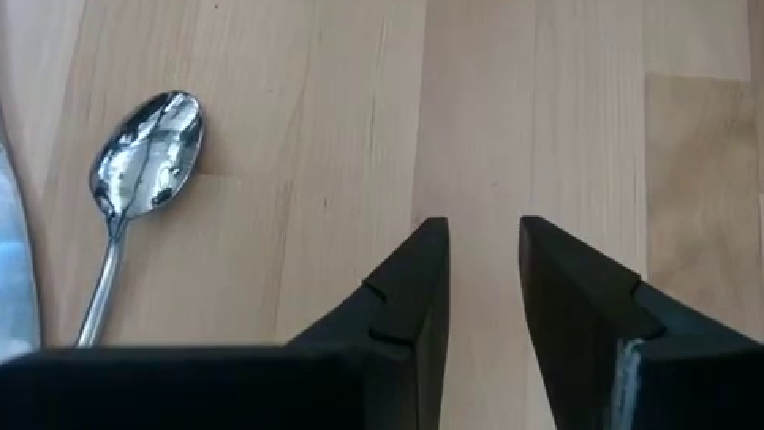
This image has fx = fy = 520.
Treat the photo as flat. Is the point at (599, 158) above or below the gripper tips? The point at (599, 158) appears above the gripper tips in the photo.
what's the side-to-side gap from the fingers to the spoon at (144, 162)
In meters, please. 0.121m to the left, more or less.
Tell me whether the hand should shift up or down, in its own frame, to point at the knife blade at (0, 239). You'd move down.
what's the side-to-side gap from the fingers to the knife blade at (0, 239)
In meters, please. 0.172m to the left, more or less.
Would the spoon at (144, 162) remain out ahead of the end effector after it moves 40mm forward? Yes.
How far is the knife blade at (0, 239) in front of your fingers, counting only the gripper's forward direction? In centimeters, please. 7.1cm forward.
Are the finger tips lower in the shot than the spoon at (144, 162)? Yes.
